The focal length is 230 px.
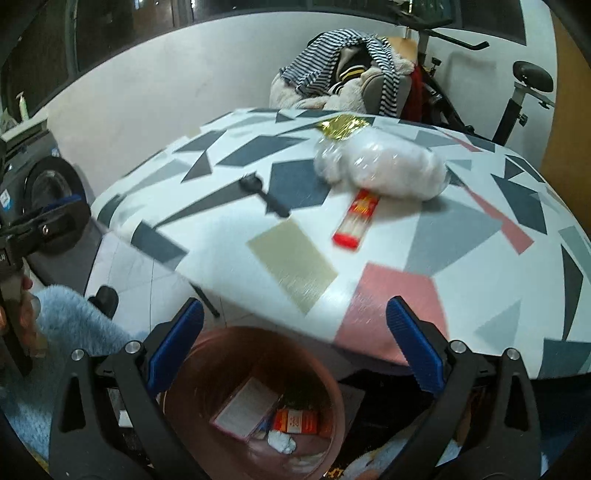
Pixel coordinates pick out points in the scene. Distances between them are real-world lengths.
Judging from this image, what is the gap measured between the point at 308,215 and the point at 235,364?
29.9cm

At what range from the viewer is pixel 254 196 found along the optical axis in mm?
257

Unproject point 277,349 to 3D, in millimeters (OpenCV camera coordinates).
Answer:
(-28, 164, 303)

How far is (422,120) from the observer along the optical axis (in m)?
0.909

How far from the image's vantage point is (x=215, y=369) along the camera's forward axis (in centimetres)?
32.2

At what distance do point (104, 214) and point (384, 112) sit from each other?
85.1cm

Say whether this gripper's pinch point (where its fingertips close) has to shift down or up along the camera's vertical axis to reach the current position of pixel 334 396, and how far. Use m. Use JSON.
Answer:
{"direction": "down", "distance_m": 0.151}

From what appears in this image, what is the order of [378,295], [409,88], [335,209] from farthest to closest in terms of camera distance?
[409,88] > [335,209] > [378,295]

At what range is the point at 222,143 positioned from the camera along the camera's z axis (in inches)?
16.84

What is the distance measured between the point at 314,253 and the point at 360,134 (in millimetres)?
135

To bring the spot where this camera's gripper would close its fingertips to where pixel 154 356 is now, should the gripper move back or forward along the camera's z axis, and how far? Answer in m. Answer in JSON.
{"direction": "back", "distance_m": 0.069}

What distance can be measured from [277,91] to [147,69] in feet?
2.262

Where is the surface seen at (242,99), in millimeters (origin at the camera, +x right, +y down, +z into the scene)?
(-282, -716, 1011)

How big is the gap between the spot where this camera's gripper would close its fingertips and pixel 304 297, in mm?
30

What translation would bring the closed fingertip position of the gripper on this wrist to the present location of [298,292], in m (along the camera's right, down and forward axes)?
(0.000, 0.004, 0.031)

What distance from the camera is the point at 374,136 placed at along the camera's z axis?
0.199m

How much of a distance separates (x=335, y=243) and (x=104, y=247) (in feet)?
4.787

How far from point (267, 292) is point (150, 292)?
850 millimetres

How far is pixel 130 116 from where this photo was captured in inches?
31.85

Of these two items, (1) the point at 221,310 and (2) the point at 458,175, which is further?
(1) the point at 221,310

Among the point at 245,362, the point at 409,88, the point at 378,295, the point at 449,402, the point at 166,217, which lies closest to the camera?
the point at 449,402

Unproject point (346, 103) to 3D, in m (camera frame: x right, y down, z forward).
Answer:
(0.165, -0.438, 0.643)

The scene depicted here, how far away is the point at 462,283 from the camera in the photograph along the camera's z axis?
142mm

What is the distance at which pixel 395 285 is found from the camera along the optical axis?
152 millimetres

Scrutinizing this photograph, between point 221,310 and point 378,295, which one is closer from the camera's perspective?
point 378,295

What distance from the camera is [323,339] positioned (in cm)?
14.1

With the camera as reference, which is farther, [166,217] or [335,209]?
[166,217]
